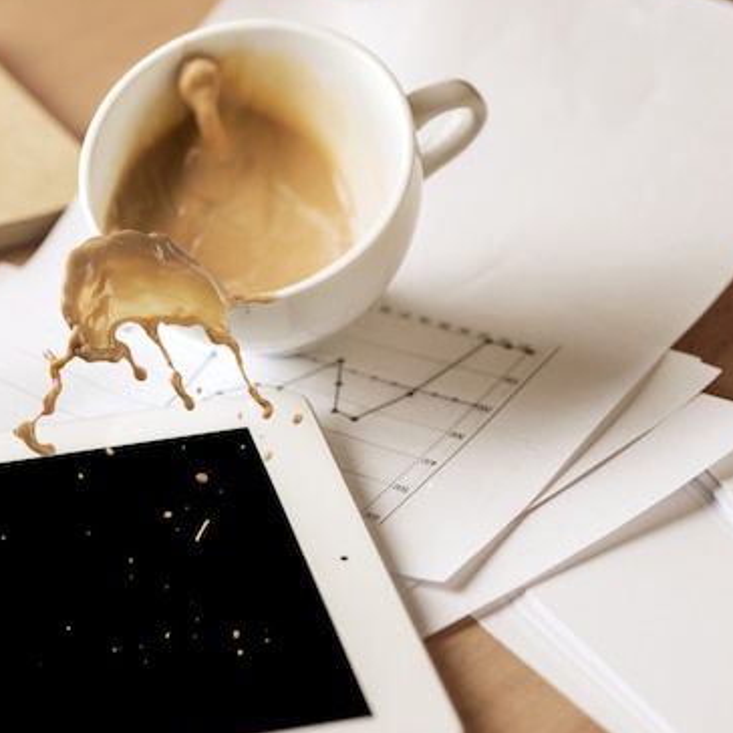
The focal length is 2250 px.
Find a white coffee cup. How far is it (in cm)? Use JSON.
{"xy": [345, 131], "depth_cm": 65.6}
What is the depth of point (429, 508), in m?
0.61
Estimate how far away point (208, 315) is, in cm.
59.8
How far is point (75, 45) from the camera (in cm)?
76.8
